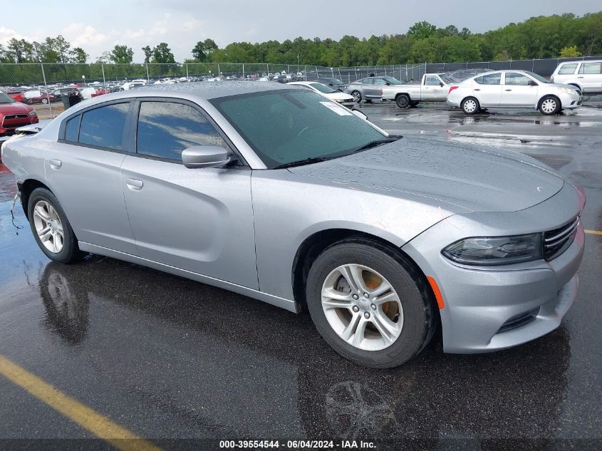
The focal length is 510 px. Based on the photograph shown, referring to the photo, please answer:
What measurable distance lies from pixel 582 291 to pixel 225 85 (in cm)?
323

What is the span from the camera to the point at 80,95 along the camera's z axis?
24.2m

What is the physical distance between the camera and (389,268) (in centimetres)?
276

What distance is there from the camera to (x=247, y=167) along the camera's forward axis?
11.0ft

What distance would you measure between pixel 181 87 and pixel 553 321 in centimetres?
315

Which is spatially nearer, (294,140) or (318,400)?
(318,400)

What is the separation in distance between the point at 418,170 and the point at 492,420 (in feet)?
4.85

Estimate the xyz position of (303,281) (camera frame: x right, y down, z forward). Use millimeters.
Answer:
(14, 362, 3285)

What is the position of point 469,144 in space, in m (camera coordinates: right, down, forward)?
(1.39, -0.66, 4.21)

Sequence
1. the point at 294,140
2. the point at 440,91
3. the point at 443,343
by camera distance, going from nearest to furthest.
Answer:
1. the point at 443,343
2. the point at 294,140
3. the point at 440,91

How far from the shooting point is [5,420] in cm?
278

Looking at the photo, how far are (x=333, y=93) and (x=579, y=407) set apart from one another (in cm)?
2094

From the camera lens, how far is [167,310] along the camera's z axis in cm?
401

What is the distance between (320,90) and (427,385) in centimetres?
2106

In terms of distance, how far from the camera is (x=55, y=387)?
3064 millimetres

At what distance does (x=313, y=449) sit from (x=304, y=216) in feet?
4.17

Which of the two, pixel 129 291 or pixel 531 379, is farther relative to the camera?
pixel 129 291

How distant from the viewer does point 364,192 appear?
2.88 m

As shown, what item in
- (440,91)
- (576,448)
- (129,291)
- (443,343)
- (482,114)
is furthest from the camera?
(440,91)

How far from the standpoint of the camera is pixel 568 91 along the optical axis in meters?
17.0

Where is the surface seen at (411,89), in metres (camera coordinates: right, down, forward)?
(5.14, -6.34, 23.78)

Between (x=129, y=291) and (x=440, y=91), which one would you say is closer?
(x=129, y=291)

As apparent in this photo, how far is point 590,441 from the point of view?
7.80 ft
